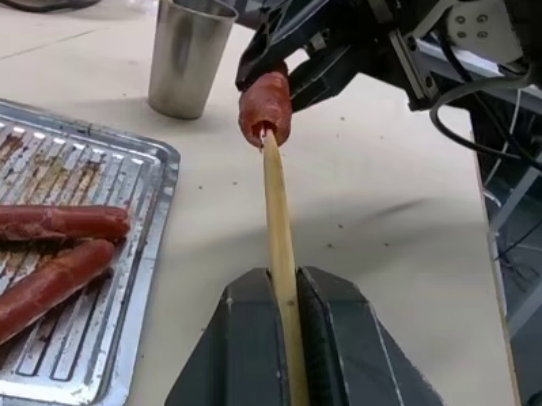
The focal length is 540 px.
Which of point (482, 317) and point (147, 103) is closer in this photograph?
point (482, 317)

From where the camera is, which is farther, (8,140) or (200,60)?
(200,60)

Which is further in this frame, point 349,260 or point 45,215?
point 349,260

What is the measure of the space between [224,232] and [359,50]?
13.5 centimetres

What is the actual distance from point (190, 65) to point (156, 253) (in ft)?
0.67

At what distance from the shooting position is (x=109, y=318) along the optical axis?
22.5cm

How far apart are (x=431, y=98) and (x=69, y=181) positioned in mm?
202

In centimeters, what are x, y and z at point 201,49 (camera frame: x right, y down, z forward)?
(-5.4, -11.7, 41.6)

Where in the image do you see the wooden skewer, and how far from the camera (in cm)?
(276, 231), 10.6 cm

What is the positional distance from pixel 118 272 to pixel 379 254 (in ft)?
0.58

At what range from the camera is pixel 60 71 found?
1.465 ft

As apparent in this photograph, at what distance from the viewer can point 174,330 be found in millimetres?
241

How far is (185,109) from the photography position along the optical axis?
0.44m

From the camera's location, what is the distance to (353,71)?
0.23 meters

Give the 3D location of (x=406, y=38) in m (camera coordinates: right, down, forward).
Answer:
(0.057, -0.070, 0.238)

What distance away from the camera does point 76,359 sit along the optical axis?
0.20 meters

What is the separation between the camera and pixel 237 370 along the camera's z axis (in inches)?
2.52

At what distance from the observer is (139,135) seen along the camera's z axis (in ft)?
1.29
